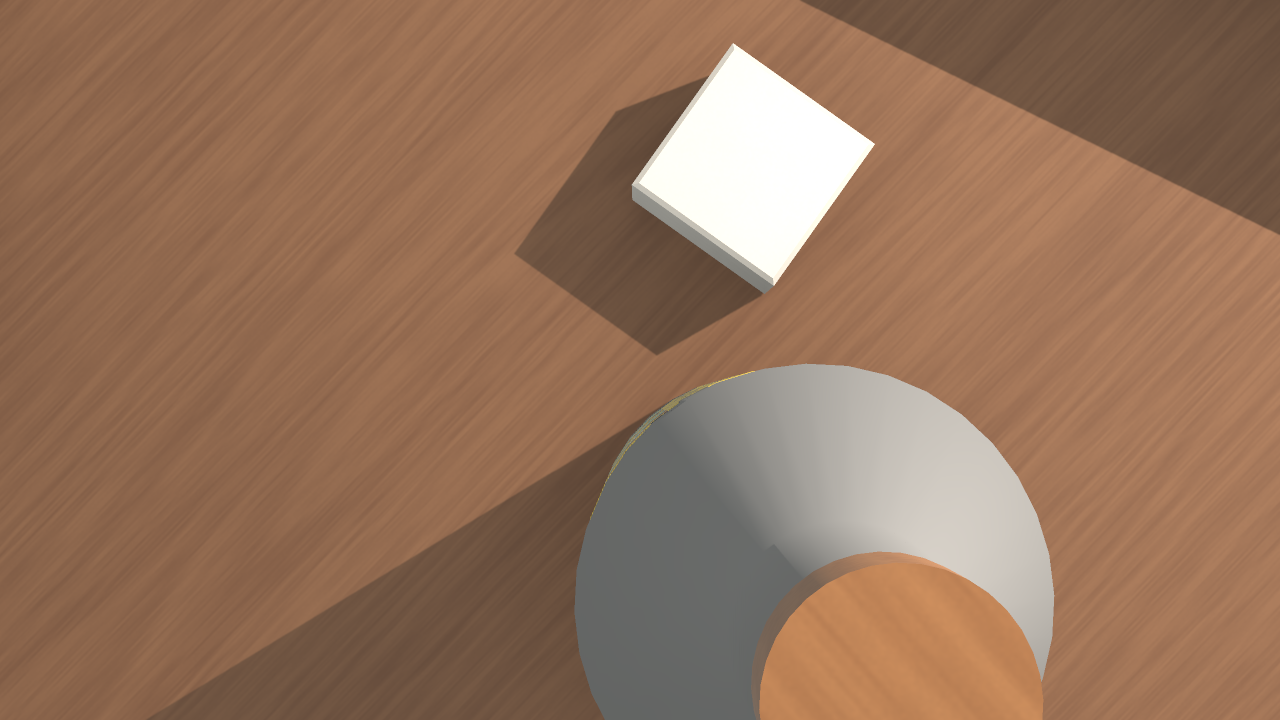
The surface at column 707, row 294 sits 532 millimeters from the camera.
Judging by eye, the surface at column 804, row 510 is 299 millimeters from the camera.
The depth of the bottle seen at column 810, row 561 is 262 millimeters.
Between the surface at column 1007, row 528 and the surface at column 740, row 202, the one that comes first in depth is the surface at column 1007, row 528.
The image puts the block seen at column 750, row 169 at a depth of 493 millimeters.
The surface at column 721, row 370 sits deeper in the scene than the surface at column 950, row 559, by 232 millimeters.
